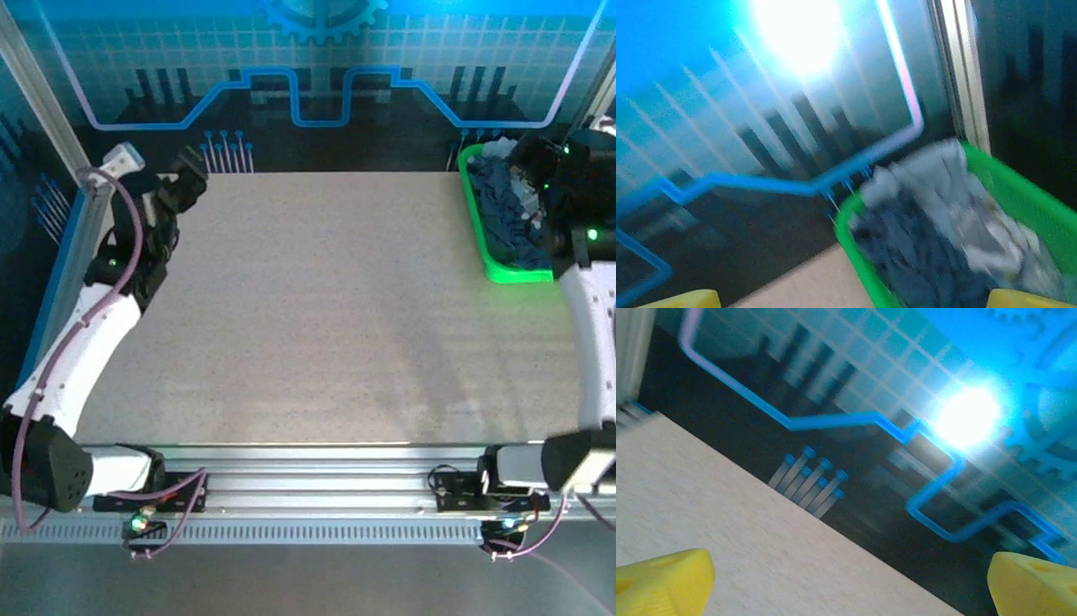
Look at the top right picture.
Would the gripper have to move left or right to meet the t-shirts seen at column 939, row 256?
right

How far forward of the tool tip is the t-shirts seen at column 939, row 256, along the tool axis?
about 29 centimetres

